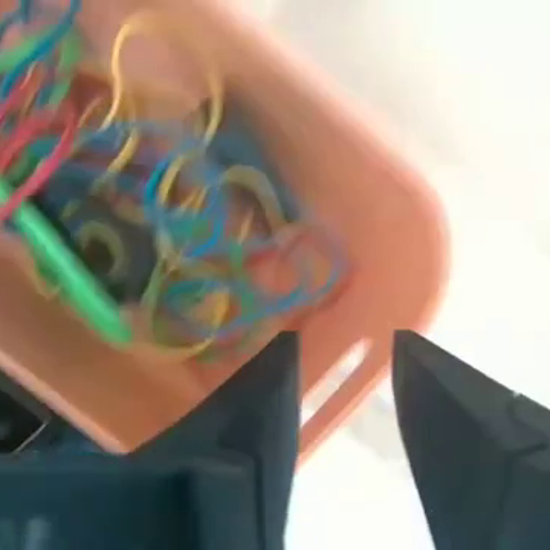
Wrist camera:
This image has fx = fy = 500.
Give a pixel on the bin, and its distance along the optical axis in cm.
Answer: column 396, row 229, 16.8cm
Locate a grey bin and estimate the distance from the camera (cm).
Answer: I don't see any grey bin in this image.
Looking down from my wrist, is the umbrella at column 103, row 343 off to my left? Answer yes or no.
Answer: I don't see any umbrella in this image.
